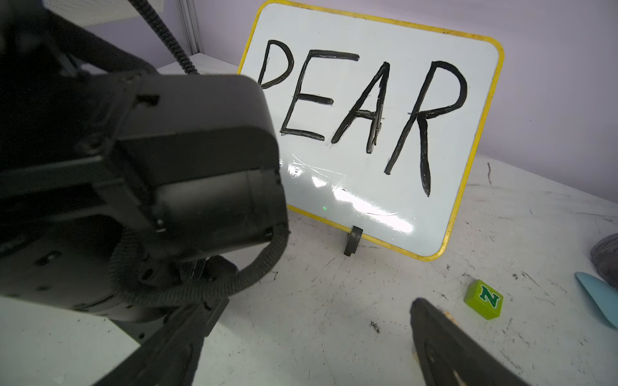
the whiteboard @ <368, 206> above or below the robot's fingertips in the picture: above
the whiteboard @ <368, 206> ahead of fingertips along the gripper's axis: 186 millimeters
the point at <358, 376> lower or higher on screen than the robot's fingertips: lower
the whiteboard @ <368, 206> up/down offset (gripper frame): 61 millimeters down
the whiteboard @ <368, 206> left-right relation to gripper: right
